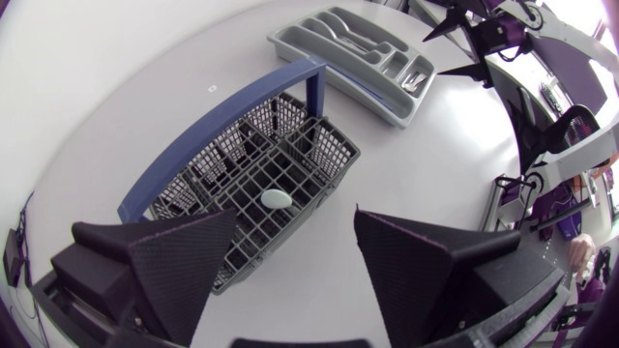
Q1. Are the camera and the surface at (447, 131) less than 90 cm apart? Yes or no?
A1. Yes

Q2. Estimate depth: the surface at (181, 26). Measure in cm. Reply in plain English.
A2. Close to 49.2 cm.

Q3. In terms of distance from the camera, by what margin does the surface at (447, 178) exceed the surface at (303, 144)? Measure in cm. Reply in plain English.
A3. Close to 11.3 cm.

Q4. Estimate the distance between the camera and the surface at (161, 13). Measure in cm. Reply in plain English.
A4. 40.7 cm or so.

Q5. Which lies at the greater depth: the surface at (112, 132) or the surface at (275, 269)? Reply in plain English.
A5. I think the surface at (112, 132).

